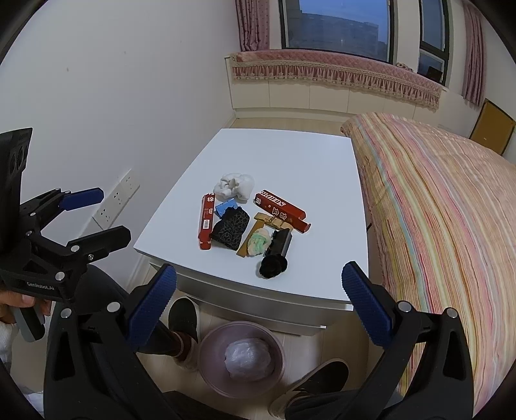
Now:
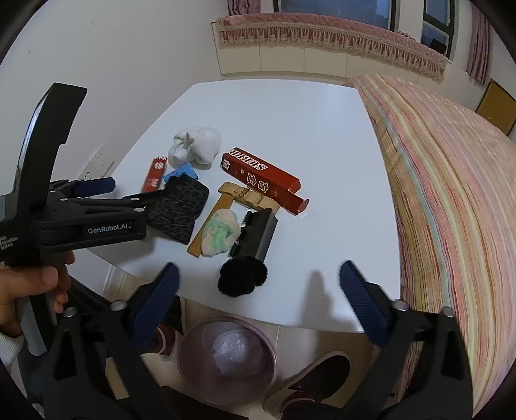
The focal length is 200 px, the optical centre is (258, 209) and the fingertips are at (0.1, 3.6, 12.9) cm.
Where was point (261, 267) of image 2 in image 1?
[284, 260]
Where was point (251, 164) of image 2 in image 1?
[275, 201]
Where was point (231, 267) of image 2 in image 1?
[267, 259]
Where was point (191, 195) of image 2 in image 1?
[242, 220]
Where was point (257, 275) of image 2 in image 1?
[282, 264]
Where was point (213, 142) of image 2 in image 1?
[250, 185]
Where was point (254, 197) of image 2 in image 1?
[278, 222]
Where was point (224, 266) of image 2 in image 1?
[264, 259]
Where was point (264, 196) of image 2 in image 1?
[284, 222]
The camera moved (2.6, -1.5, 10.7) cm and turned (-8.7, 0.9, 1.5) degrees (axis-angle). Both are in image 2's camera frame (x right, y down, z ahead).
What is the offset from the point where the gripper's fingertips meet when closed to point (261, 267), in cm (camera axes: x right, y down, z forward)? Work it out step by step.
In image 1: (284, 260)
Lens distortion: small
Without the rotation = (284, 260) rotated by (8.7, -0.9, -1.5) degrees = (281, 228)
Parallax in y = 228 − 267 = -39 px
Pixels from centre = 228 − 209 = 19 px
Depth = (focal length × move down − pixels from centre × move ahead) / parallax = (200 × (-1.5) − 19 × 10.7) / (-39) = (-300 − 203.3) / (-39) = -503.3 / (-39) = 12.9 cm
Right of the camera = (x − centre x) × depth / focal length = (261 − 258) × 12.9 / 200 = 0.2 cm
Down from the camera = (y − centre y) × depth / focal length = (267 − 209) × 12.9 / 200 = 3.7 cm
From the fingertips = (right, down, depth) − fingertips = (0.2, 3.7, 12.9) − (0.1, 3.6, 12.9) = (0.1, 0.1, 0.0) cm
Would closing now pinch that exact spot? yes
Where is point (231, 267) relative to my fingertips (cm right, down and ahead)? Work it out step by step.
In image 1: (267, 259)
Lens distortion: small
Without the rotation = (267, 259) rotated by (8.7, -0.9, -1.5) degrees = (265, 227)
Parallax in y = 227 − 267 = -40 px
Pixels from centre = 227 − 209 = 18 px
Depth = (focal length × move down − pixels from centre × move ahead) / parallax = (200 × (-1.5) − 18 × 10.7) / (-40) = (-300 − 192.6) / (-40) = -492.6 / (-40) = 12.3 cm
Right of the camera = (x − centre x) × depth / focal length = (231 − 258) × 12.3 / 200 = -1.7 cm
Down from the camera = (y − centre y) × depth / focal length = (267 − 209) × 12.3 / 200 = 3.6 cm
From the fingertips = (right, down, depth) − fingertips = (-1.7, 3.6, 12.3) − (0.1, 3.6, 12.9) = (-1.8, 0.0, -0.6) cm
Would closing now pinch that exact spot? yes
